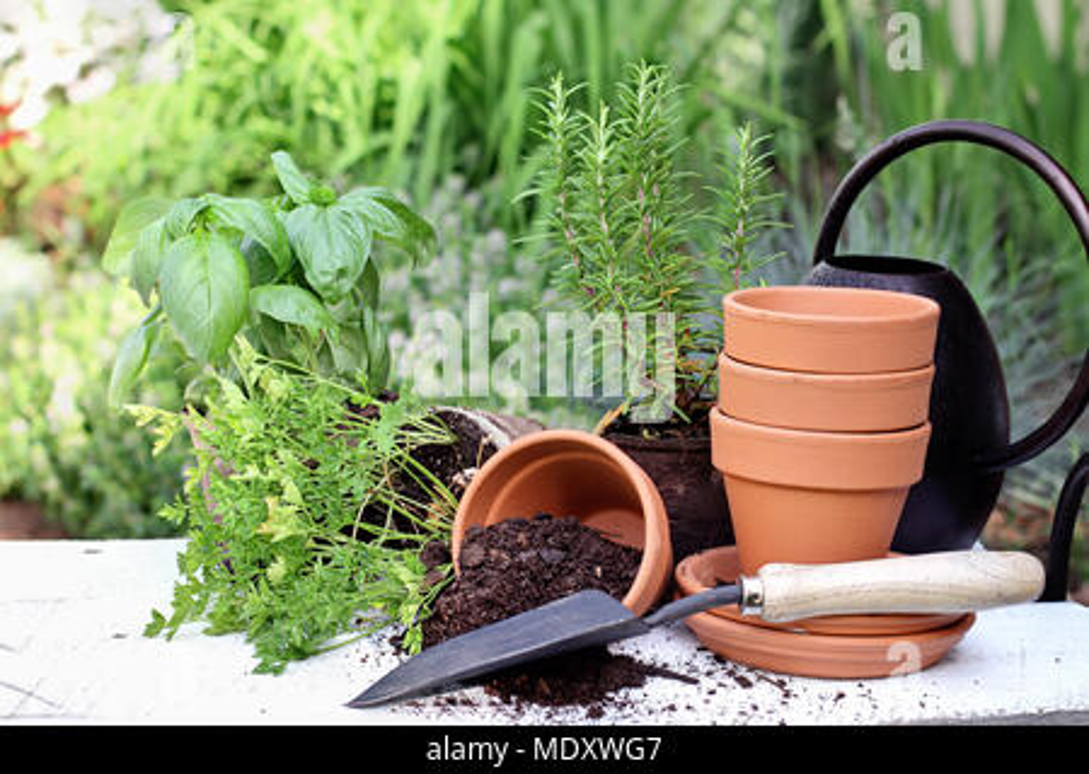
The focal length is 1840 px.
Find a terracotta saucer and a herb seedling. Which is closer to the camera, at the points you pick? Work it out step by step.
Terracotta saucer: at (819, 625), depth ≈ 78.2 cm
Herb seedling: at (644, 228), depth ≈ 87.0 cm
Comparison: 78.2 < 87.0
Answer: terracotta saucer
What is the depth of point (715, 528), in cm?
87.7
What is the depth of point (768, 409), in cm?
77.7
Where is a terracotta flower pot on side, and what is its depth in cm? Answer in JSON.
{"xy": [577, 494], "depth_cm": 88.1}
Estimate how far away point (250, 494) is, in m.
0.834
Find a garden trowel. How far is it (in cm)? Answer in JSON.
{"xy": [751, 596], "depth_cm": 75.3}
